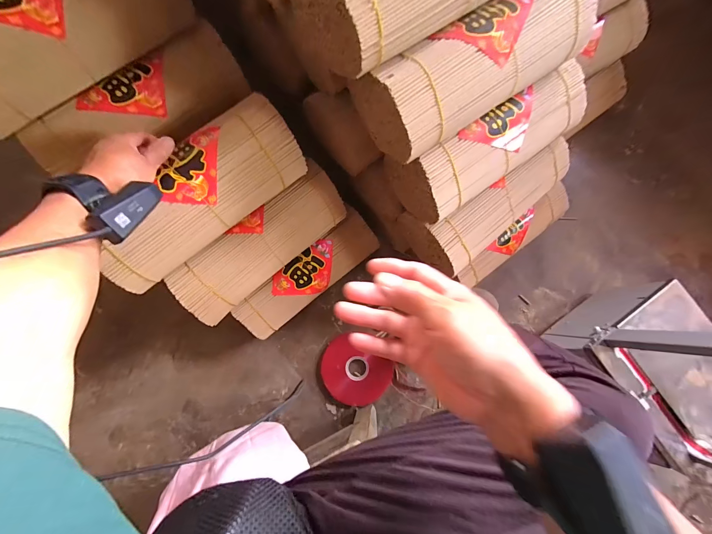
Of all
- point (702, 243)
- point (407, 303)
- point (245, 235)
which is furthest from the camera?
point (702, 243)

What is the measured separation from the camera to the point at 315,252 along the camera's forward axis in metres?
0.618

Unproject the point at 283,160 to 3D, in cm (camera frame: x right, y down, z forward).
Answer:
(-10.8, -15.7, 45.7)

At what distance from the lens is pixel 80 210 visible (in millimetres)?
286

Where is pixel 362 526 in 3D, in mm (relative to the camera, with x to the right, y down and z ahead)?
(6, 215, 257)

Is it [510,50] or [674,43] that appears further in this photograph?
[674,43]

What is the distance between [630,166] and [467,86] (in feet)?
2.334

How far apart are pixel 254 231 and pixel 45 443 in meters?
0.390

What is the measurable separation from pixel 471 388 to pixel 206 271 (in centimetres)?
45.1

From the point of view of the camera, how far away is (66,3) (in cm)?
38.0

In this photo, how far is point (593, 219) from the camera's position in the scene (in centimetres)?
86.9

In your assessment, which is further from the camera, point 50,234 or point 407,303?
point 50,234

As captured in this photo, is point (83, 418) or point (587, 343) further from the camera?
point (83, 418)

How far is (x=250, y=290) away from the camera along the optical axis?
0.565 metres

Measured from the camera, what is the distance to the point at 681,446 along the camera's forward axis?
0.542 meters

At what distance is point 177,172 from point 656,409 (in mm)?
881

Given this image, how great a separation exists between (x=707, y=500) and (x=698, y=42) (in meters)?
1.456

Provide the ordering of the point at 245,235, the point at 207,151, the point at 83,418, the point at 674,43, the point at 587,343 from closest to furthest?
1. the point at 207,151
2. the point at 245,235
3. the point at 587,343
4. the point at 83,418
5. the point at 674,43

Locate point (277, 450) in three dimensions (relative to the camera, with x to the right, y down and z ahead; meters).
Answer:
(-0.111, 0.258, 0.435)

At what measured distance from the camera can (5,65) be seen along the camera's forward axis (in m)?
0.379

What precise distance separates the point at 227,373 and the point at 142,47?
0.600 meters

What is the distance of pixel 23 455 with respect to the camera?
137 mm

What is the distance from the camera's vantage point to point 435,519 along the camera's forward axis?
252 millimetres
